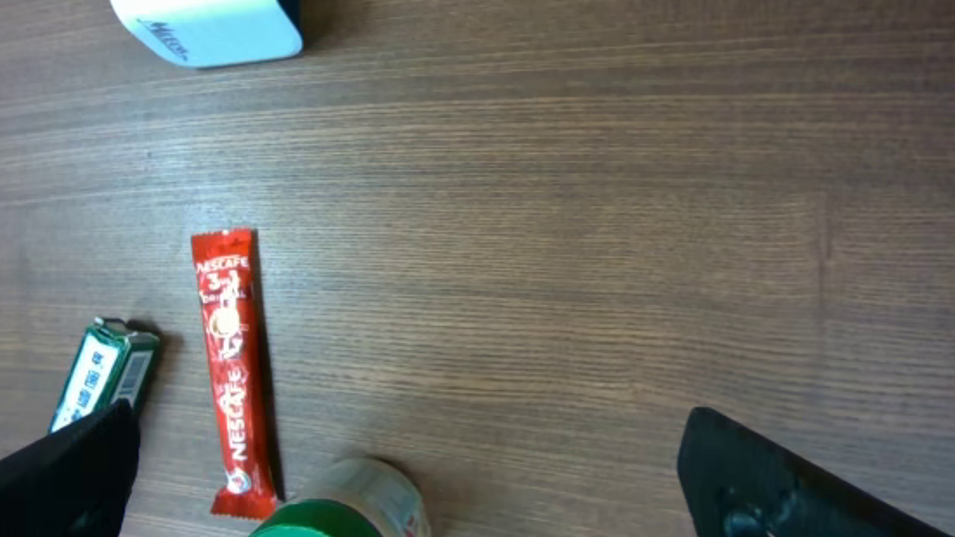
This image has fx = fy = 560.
**Question:** What's the horizontal offset of the green-lidded jar seen at (357,504) from the tool tip in this view? (Unit: cm) Roughly is fine. Leave out the unit. Use signs: + is right.
**Answer:** -2

**Question:** The red foil packet seen at (246,499), left or right of the fingertips, and how much? (Unit: cm) Roughly is fine. Leave out the unit. Count right as positive.
**Answer:** -9

**Question:** Which way to the barcode seen at (139,361) from the tool tip, left or right?
**Answer:** left

